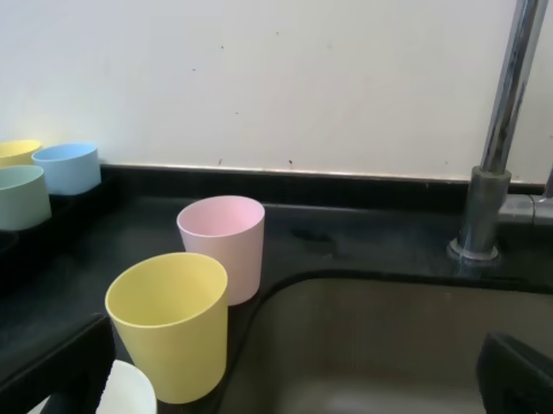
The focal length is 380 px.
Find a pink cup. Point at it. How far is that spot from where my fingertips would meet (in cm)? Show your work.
Where the fingertips would meet: pixel (296, 344), depth ≈ 9.7 cm
Pink cup: pixel (221, 220), depth ≈ 36.5 cm
Ahead = object depth − fingertip depth = 36.5 − 9.7 = 26.8 cm
Right of the fingertips ≈ -7.1 cm
Down from the fingertips ≈ -2.5 cm
Distance = √(ahead² + right² + down²) = √(26.8² + (-7.1)² + (-2.5)²) = 27.8 cm
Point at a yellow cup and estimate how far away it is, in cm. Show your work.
Position in the image: (167, 294)
Edge pixels: (150, 258), (214, 387)
Apparent size = √((214 − 150)² + (387 − 258)²) = 144 px
Physical size ≈ 10.1 cm
Distance = focal length × physical size ÷ apparent size = 380 × 10.1 ÷ 144 = 26.7 cm
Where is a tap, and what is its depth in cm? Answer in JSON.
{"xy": [493, 206], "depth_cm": 38.5}
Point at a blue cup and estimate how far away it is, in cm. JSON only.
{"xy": [68, 161], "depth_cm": 47.0}
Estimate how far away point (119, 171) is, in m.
0.548
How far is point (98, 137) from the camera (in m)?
0.549
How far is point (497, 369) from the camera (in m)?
0.090
